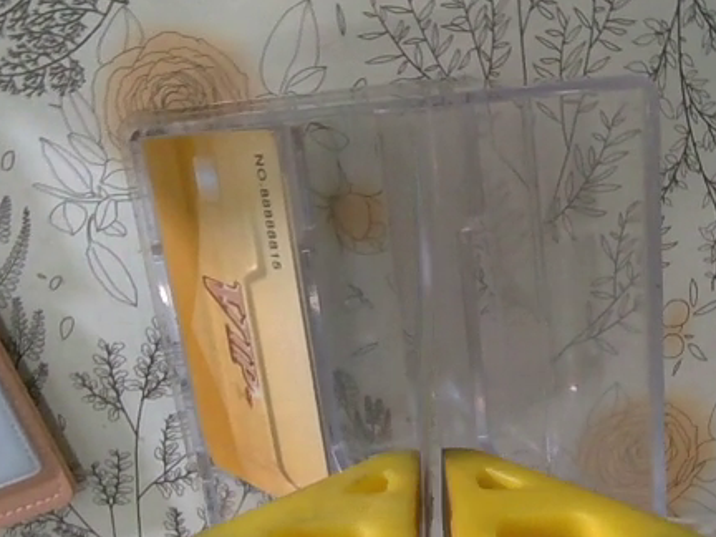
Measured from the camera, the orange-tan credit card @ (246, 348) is sixteen centimetres away.
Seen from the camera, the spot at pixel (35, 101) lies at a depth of seventeen centimetres.
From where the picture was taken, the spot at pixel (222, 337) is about sixteen centimetres away.
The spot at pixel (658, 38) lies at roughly seventeen centimetres from the camera.
